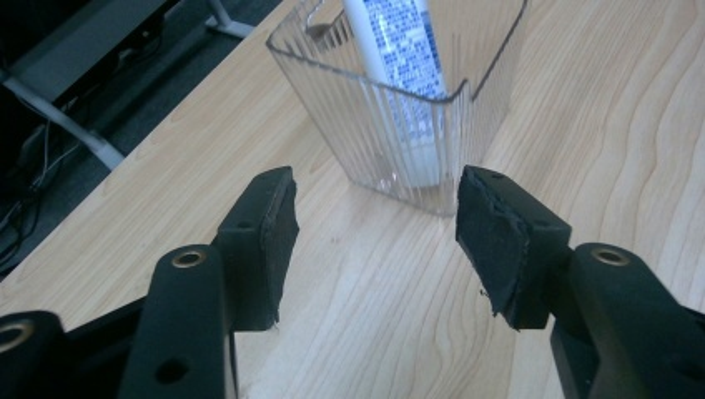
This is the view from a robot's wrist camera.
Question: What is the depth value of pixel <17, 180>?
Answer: About 1570 mm.

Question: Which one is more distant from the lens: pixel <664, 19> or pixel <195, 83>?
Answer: Pixel <195, 83>.

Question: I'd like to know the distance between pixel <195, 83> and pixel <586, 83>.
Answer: About 1549 mm.

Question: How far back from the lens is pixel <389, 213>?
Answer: About 236 mm.

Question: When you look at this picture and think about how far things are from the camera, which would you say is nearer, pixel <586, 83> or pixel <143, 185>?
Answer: Pixel <586, 83>.

